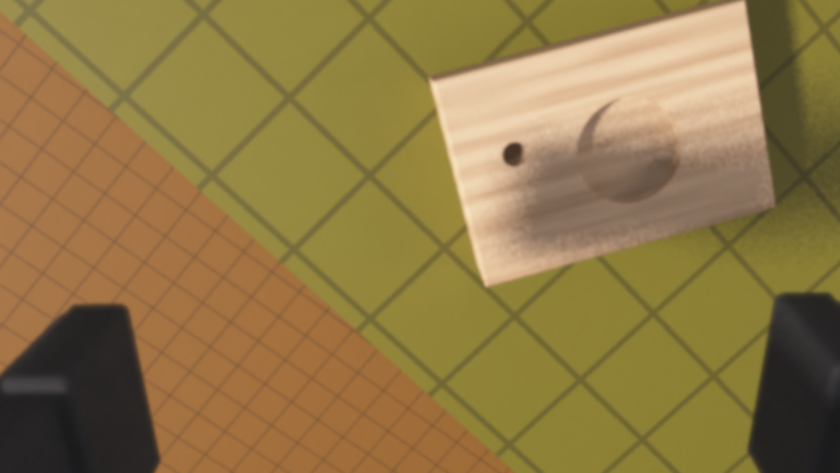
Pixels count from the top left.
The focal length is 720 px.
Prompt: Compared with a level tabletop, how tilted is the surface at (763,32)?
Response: 0°

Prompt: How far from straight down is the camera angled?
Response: 17°

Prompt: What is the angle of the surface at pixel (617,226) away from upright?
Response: 90°

